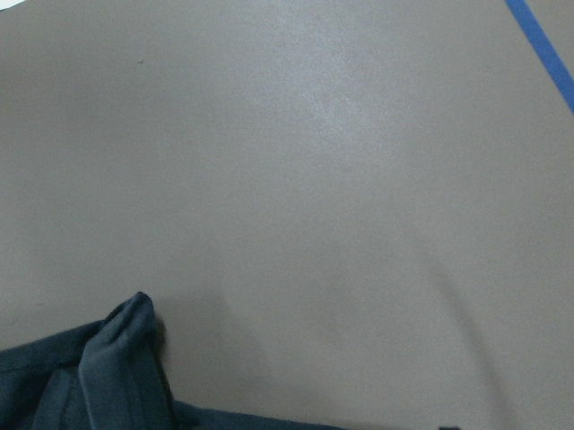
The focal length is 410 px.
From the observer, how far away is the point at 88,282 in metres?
0.231

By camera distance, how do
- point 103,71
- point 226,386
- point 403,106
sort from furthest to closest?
point 103,71
point 403,106
point 226,386

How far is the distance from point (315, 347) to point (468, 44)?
0.191m

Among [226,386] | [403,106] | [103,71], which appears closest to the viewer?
[226,386]

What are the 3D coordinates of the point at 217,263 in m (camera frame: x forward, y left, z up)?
(0.227, 0.039, -0.027)

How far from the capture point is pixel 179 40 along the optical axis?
256 mm

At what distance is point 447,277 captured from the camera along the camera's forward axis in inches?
8.43

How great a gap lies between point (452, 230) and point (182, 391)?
16.5 cm

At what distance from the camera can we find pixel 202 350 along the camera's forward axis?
21.9 centimetres

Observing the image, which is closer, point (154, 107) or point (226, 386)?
point (226, 386)

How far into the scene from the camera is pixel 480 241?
0.713ft

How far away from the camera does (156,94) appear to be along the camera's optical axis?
0.250 metres

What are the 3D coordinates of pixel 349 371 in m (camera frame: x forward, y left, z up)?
(0.206, -0.030, -0.078)

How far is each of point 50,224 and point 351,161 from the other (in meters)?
0.177

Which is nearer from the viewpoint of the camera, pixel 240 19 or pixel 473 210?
pixel 473 210

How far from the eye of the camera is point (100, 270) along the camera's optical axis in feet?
0.761

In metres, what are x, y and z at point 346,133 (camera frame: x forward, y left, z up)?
(0.235, -0.033, 0.045)

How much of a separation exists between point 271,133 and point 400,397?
0.505 ft

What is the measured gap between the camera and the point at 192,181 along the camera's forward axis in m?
0.237

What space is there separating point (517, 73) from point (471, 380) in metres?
0.168

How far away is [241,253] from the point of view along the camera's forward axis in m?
0.226

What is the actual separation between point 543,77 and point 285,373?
0.701 feet

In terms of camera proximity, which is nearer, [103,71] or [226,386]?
[226,386]
